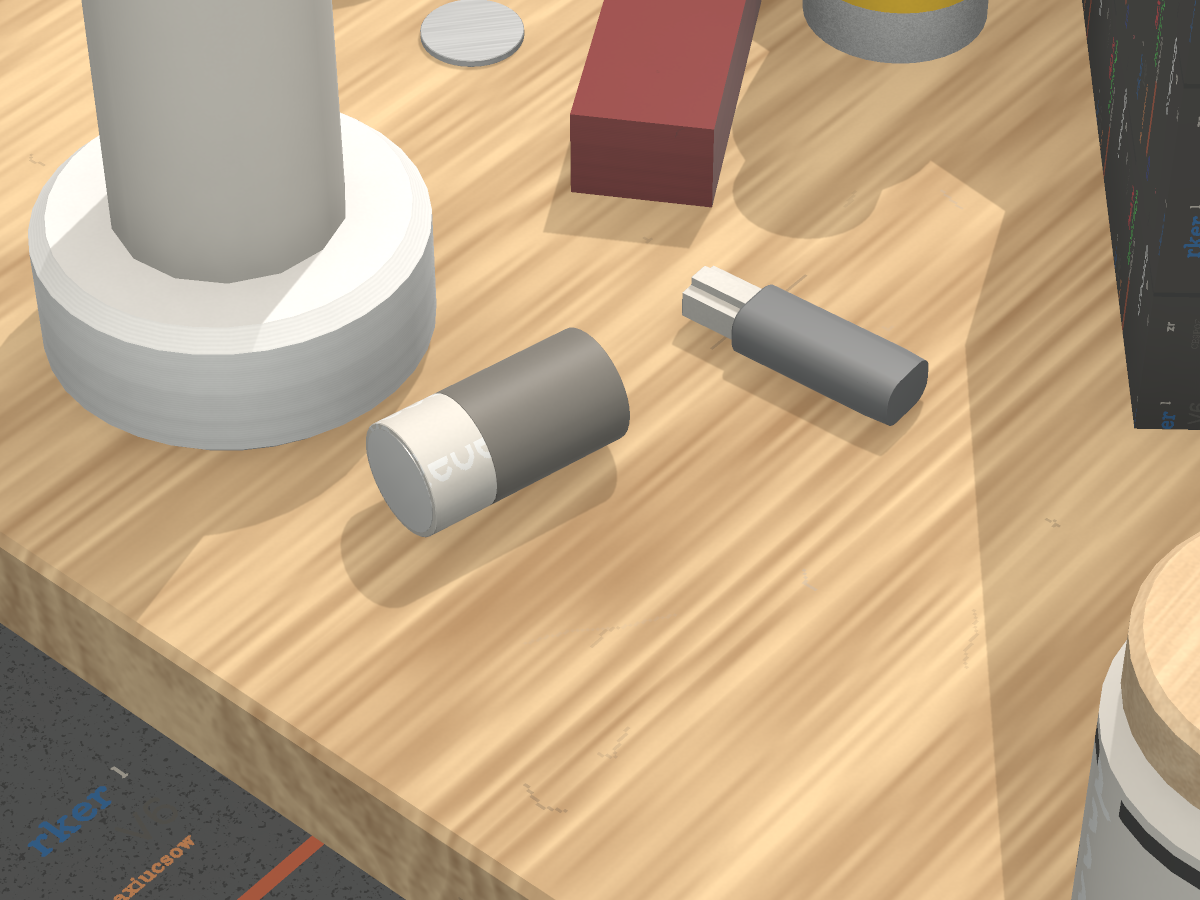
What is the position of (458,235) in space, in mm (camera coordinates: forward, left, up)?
(773, 32, 49)

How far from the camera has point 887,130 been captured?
80.1 cm

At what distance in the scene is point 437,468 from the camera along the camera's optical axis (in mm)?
686

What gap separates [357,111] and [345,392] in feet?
0.374

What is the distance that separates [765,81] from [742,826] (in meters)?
0.234

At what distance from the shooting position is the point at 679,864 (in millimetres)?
639

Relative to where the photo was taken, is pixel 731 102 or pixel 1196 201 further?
pixel 731 102

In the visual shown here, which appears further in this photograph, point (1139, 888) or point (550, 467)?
point (550, 467)

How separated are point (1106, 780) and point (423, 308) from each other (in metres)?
0.253

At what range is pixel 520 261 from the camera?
767 mm

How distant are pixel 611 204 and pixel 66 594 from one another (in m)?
0.166

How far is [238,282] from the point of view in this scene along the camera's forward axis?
0.708m

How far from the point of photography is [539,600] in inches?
27.13

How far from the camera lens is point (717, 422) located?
2.387 ft

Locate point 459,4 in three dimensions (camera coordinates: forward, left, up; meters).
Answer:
(0.835, 0.035, 0.110)

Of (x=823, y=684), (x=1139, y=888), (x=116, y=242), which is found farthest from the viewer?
(x=116, y=242)

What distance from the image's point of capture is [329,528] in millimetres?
704
